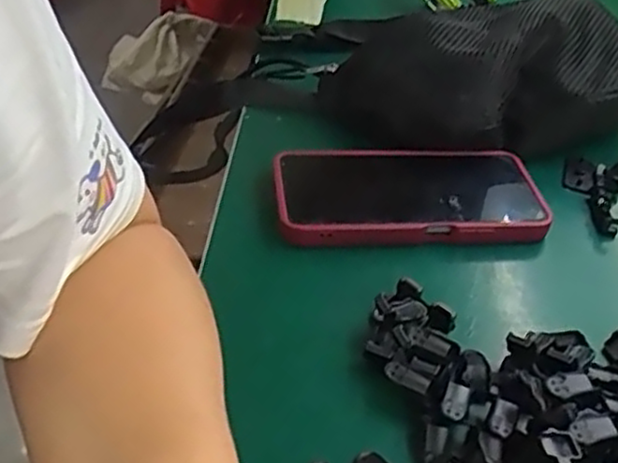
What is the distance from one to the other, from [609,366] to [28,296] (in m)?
0.273

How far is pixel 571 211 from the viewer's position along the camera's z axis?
18.28 inches

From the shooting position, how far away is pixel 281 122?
1.706ft

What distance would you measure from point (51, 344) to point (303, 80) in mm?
306

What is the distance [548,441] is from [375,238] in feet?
0.527

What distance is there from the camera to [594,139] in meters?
0.497

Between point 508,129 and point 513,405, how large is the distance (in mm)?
215

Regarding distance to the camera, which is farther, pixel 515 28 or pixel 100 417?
pixel 515 28

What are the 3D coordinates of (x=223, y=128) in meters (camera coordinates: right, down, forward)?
(-0.074, -0.089, 0.623)

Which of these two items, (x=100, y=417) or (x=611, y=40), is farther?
(x=611, y=40)

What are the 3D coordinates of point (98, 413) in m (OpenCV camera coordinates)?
(-0.071, 0.062, 0.252)

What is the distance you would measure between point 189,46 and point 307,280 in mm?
1179

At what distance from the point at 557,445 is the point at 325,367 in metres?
0.117

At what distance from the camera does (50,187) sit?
259mm

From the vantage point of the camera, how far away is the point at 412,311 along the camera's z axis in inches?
14.47

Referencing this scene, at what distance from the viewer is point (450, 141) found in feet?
1.518

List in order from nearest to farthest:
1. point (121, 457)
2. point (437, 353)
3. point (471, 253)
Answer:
point (121, 457), point (437, 353), point (471, 253)

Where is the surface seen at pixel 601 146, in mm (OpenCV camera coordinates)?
(208, -60, 500)

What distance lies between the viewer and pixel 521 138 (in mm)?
472

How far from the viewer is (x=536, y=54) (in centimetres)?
48.3

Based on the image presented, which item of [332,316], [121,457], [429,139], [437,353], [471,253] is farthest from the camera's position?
[429,139]

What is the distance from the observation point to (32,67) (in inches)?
9.46

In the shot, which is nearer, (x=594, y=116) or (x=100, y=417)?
(x=100, y=417)
